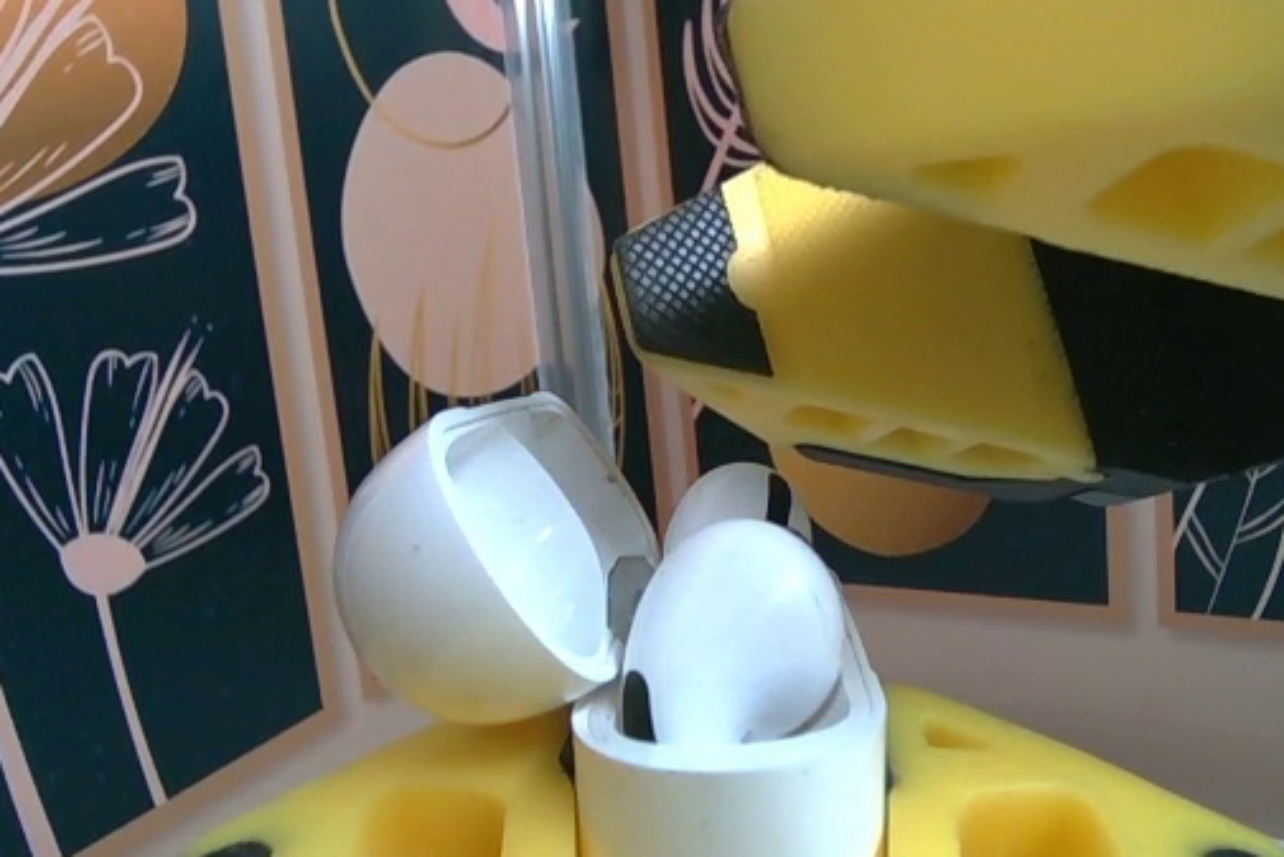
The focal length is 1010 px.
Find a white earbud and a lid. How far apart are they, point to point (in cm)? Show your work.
White earbud: at (736, 642), depth ≈ 6.5 cm
Lid: at (481, 542), depth ≈ 6.6 cm
Gap across the image ≈ 1.8 cm
Depth gap = 6.6 − 6.5 = 0.1 cm
Straight-line distance = √(gap across the image² + depth gap²) = √(1.8² + 0.1²) = 1.8 cm
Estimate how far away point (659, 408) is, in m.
0.82
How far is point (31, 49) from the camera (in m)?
0.47
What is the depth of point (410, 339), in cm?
69.1
